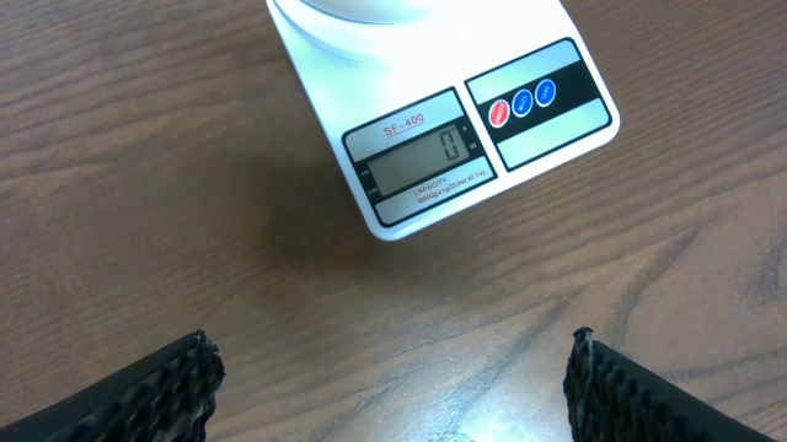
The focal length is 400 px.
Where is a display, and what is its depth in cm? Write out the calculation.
Location: (435, 152)
Edge pixels: (375, 179), (461, 140)
Span in the image = √((461 − 375)² + (179 − 140)²) = 94 px
True span ≈ 5.1 cm
Depth = focal length × true span / span in the image = 400 × 5.1 / 94 = 21.7 cm
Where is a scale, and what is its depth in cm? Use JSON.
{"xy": [458, 92], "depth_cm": 21.6}
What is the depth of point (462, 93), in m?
0.22
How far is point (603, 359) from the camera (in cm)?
9.0
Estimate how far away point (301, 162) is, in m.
0.23
